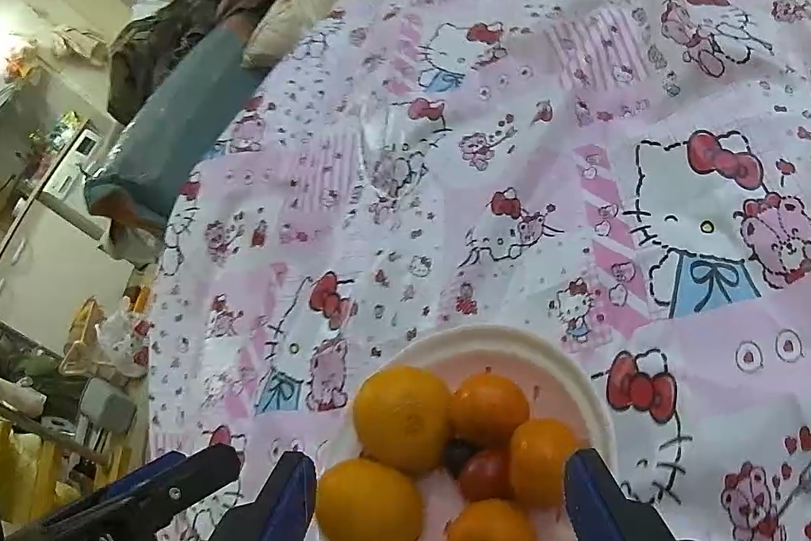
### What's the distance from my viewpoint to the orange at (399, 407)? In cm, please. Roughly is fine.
27

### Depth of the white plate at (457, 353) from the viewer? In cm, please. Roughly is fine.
31

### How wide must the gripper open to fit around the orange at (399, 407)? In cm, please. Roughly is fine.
6

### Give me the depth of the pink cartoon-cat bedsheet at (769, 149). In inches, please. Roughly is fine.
9

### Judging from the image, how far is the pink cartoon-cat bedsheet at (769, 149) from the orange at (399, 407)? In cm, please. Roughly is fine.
28

